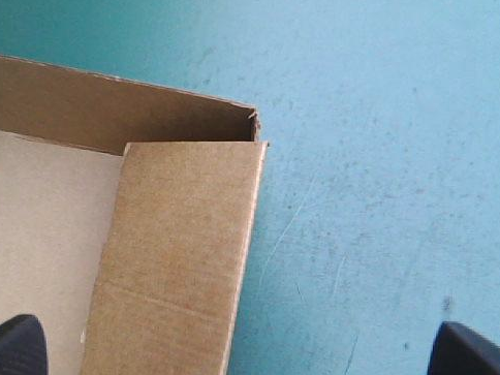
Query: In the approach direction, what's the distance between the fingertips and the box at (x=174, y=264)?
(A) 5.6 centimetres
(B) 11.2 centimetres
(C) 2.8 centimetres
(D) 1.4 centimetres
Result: B
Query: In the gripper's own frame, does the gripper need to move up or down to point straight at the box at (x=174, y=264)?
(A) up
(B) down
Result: B
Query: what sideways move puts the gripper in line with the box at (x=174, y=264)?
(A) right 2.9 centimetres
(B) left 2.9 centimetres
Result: B
